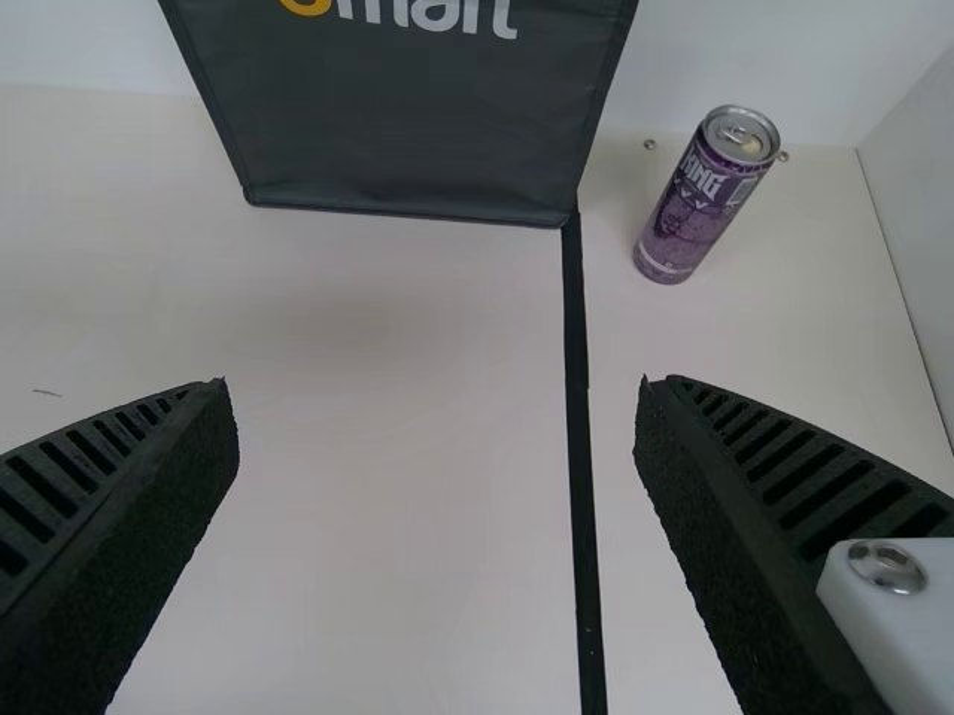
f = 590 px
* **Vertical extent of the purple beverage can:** 14.2 cm.
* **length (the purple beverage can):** 15.1 cm.
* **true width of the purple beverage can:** 5.5 cm.
